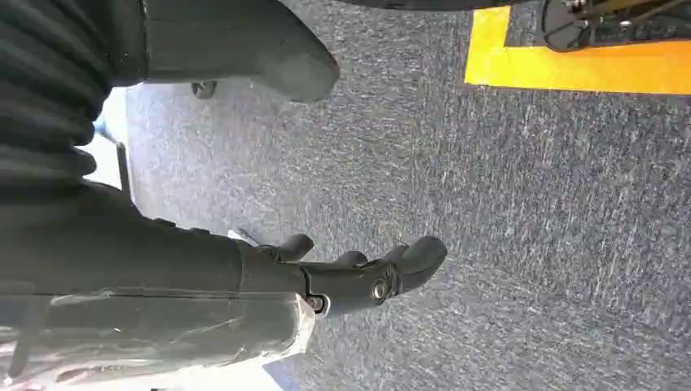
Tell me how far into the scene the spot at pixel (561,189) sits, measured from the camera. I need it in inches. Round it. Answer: approx. 22 in
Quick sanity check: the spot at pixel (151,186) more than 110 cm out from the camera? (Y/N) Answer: Y
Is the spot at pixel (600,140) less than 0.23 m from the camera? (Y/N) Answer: N
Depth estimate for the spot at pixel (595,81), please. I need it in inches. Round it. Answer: approx. 20 in
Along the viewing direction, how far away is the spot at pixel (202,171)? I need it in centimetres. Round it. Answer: approx. 153 cm
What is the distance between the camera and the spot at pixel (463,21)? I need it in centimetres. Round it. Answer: approx. 62 cm
